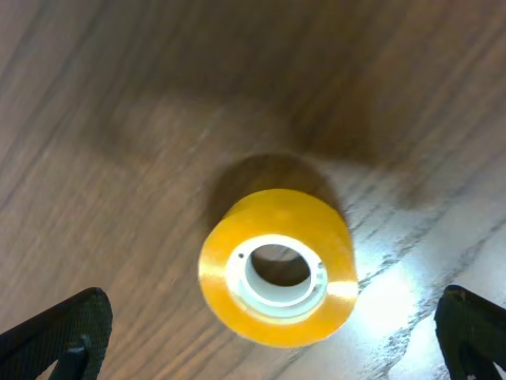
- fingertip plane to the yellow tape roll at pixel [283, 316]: 1 inch.
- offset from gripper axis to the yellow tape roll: 0 inches to the right, 1 inch down.
